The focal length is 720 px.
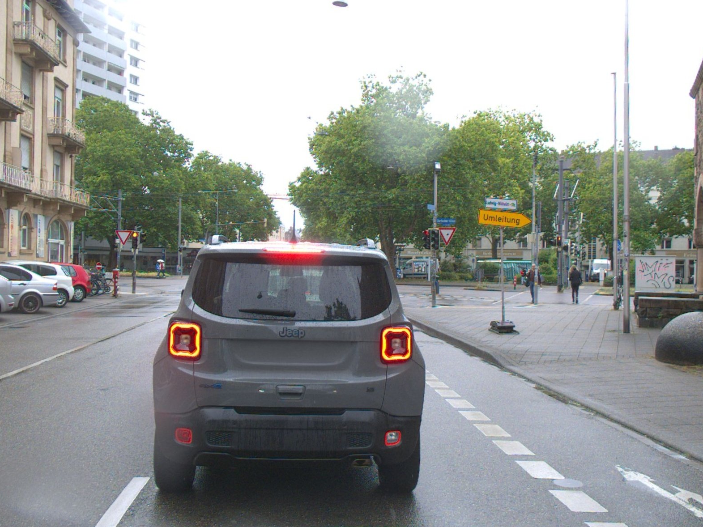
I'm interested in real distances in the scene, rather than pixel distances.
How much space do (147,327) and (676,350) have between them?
1223cm

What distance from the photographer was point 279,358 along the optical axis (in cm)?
436

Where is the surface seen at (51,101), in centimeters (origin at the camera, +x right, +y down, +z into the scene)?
(-1718, -883, 4097)

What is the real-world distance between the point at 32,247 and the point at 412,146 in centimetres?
3956

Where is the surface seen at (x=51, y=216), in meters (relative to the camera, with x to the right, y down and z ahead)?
(-17.20, -2.56, 41.06)

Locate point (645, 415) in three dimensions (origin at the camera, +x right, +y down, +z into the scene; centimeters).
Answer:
(313, 155, 778)

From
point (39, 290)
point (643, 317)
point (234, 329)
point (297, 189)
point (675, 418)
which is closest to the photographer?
point (234, 329)

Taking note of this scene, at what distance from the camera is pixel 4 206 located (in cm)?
3427

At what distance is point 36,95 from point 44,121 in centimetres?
175

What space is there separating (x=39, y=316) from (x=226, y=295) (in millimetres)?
19390

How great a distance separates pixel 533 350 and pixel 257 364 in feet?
31.3

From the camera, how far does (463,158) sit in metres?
73.5

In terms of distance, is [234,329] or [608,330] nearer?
[234,329]

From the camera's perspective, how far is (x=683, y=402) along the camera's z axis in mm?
8395

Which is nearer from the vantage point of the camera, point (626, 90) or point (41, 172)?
point (626, 90)

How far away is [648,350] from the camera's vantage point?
1267 cm

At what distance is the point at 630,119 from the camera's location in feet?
52.2

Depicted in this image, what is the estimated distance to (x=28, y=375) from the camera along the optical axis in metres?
10.1

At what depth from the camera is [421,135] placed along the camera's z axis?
242 ft

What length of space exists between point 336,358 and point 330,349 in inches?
3.2

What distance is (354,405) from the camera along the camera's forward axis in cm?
432

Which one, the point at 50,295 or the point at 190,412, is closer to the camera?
the point at 190,412

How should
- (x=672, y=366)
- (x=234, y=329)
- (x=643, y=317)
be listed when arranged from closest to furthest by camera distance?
(x=234, y=329), (x=672, y=366), (x=643, y=317)
